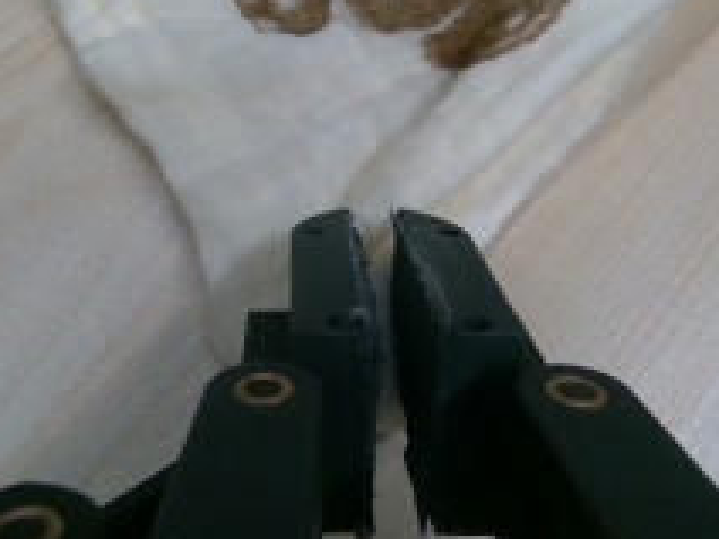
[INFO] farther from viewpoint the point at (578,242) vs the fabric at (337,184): the point at (578,242)
